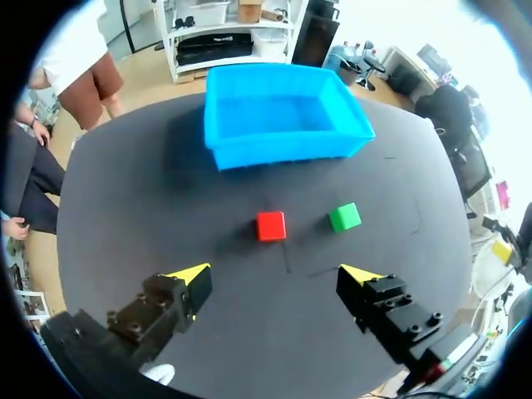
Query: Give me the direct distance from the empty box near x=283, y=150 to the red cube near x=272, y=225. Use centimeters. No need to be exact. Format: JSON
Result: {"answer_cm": 10}
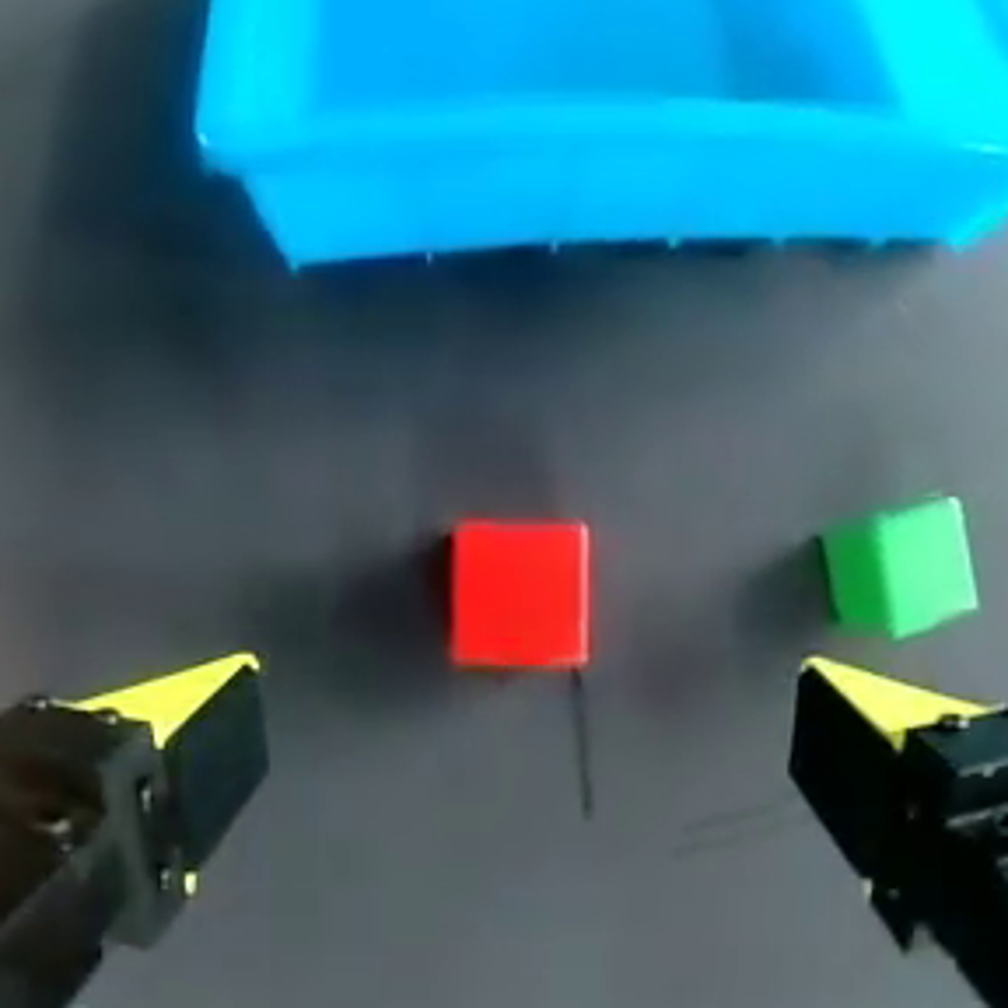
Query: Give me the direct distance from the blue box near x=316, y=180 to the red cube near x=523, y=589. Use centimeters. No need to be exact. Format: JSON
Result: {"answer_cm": 10}
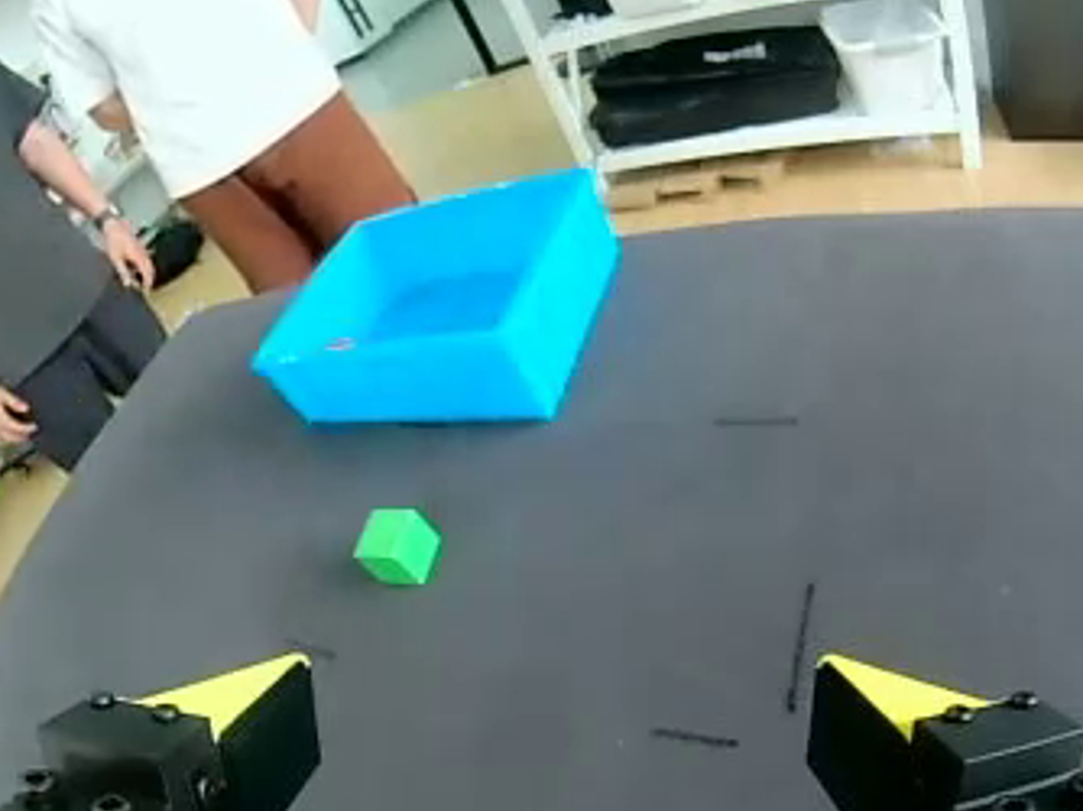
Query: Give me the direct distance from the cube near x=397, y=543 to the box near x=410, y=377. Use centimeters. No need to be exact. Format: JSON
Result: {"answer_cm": 11}
